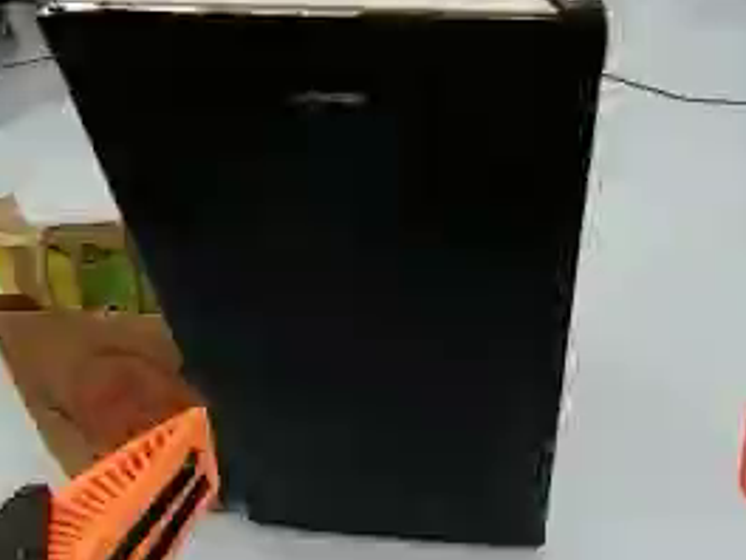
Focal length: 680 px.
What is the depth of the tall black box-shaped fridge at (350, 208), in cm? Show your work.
Actual size ~ 44.2 cm
Opposite edges: (112, 190), (583, 226)
Size in the image = sqrt((583 - 112)**2 + (226 - 190)**2) = 472 px
Distance = focal length * actual size / size in the image = 680 * 44.2 / 472 = 63.7 cm
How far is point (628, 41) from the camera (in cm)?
248.3
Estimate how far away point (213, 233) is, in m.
0.66
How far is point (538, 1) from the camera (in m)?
0.54
